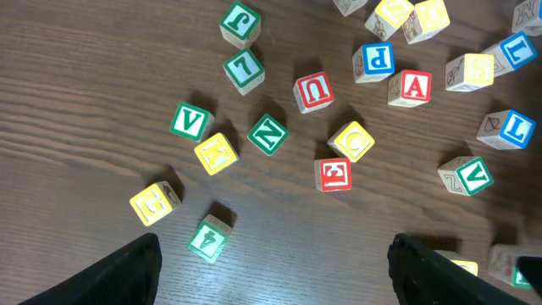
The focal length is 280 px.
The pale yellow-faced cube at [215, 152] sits 0.17 meters from the gripper's fingertips.
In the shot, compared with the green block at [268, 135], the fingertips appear lower.
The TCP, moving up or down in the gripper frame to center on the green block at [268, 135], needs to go 0.03 meters down.
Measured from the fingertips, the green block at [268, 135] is 0.17 meters away.
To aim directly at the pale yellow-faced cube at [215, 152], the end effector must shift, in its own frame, down.
